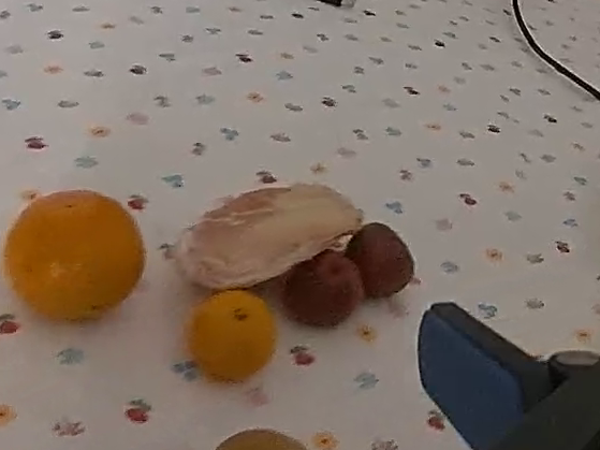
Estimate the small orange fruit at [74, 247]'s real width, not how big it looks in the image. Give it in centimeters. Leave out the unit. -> 4.0
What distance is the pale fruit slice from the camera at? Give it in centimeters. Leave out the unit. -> 24.0
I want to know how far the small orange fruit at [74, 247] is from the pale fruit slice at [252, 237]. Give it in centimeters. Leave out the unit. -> 5.7
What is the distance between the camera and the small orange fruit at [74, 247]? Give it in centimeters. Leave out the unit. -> 21.3
